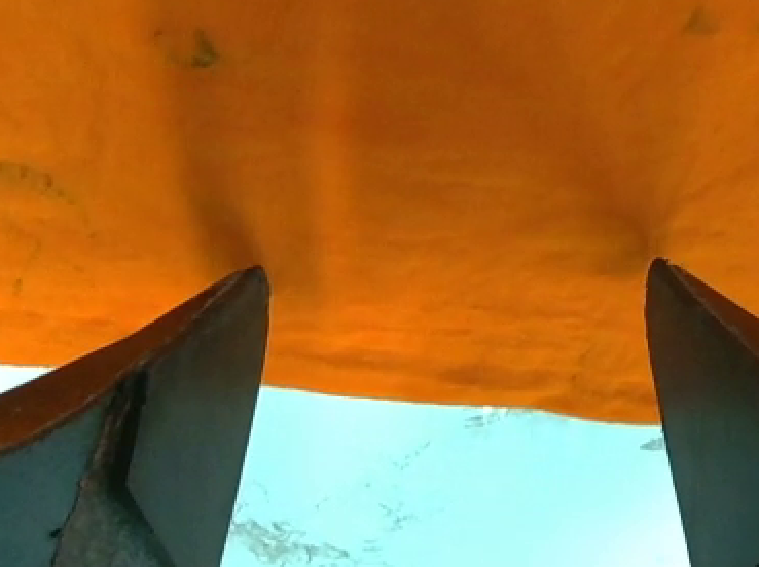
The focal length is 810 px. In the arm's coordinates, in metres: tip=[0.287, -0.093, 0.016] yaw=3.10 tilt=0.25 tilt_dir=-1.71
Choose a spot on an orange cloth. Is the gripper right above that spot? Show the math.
Orange cloth: pixel (447, 7)
Going straight down, the gripper lands at: (452, 264)
Offset right in the image ~ 0.000 m
Offset up in the image ~ 0.054 m
Image right, in the arm's axes = (cos(yaw), sin(yaw)) = (cos(3.10), sin(3.10)) = (-0.999, 0.042)
Image up, in the arm's axes = (-sin(yaw), cos(yaw)) = (-0.042, -0.999)
Move = offset right * image right + offset up * image up = 0.000 * (-0.999, 0.042) + 0.054 * (-0.042, -0.999) = (-0.002, -0.054) m
Target = tip + move = (0.287, -0.093) + (-0.002, -0.054) = (0.285, -0.147) m
Distance to move = sqrt((-0.002)**2 + (-0.054)**2) = 0.054 m
Lined up (within 0.02 m)? 0.054 >= 0.02, so no
